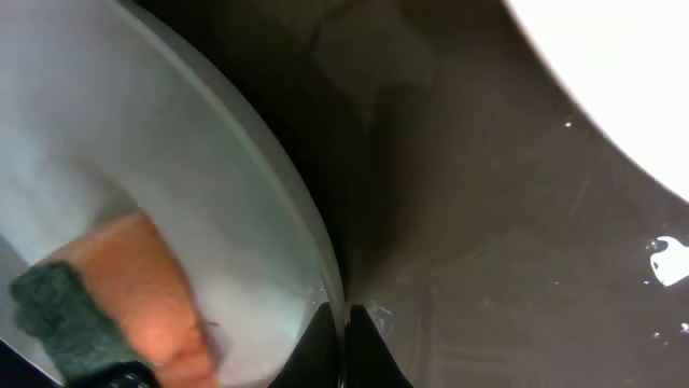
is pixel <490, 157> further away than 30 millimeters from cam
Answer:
yes
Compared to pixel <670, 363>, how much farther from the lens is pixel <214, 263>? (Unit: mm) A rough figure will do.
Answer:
36 millimeters
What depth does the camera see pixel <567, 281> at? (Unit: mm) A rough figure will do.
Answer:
86 millimeters
